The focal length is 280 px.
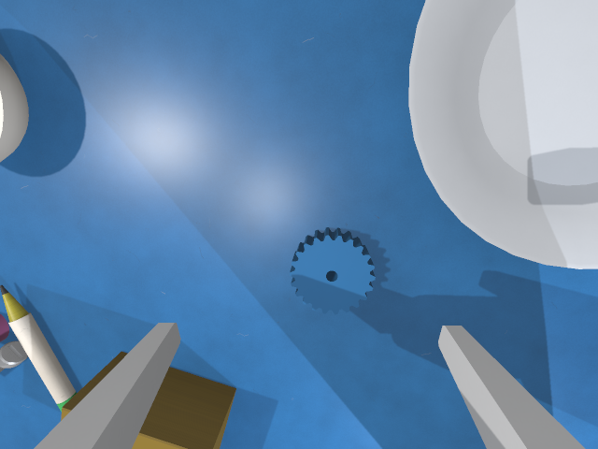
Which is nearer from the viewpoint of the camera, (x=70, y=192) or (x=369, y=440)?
(x=70, y=192)

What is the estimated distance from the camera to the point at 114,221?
0.656ft

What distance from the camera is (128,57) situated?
173mm

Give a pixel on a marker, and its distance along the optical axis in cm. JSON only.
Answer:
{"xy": [38, 350], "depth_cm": 22.1}

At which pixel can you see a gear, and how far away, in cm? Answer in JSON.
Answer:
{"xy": [335, 259], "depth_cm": 17.0}

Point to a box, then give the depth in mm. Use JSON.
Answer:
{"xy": [176, 411], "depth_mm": 192}

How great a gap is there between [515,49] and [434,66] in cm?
4.9

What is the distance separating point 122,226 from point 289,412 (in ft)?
0.626

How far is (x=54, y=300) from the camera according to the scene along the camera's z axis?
221mm

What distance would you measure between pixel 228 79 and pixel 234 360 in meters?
0.199

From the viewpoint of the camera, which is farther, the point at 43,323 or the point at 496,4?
the point at 43,323

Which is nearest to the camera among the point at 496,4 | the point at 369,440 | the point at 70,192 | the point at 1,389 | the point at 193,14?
the point at 496,4

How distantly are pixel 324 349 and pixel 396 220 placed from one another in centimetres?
10.8

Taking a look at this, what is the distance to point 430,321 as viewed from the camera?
0.638 ft

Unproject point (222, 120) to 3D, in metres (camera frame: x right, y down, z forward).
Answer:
(-0.048, -0.066, 0.177)

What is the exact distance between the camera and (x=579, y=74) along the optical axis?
0.490 feet

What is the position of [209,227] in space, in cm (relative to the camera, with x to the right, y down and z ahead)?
(-6.2, 0.2, 19.4)

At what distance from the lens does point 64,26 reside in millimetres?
173

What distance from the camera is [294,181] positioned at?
181 mm

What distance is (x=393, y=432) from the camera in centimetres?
21.9
